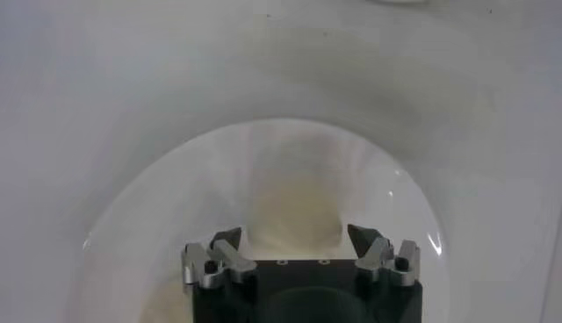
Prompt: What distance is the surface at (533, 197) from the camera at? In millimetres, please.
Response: 311 mm.

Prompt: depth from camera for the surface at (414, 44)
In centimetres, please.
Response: About 26.7 cm.

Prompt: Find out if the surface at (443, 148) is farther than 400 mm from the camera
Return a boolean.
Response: false

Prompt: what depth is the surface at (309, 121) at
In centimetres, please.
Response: Maybe 22.3 cm.

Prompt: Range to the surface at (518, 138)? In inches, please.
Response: Depth: 11.9 in.

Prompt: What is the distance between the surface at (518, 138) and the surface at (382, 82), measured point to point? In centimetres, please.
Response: My estimate is 17.0 cm.

